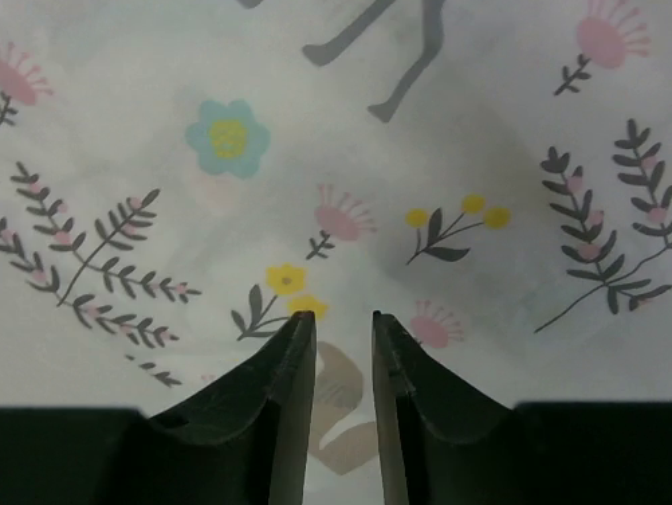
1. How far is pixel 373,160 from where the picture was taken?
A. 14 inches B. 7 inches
B
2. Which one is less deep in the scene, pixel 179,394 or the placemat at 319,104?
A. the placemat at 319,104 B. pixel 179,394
A
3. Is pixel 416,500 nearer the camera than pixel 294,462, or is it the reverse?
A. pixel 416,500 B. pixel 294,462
A
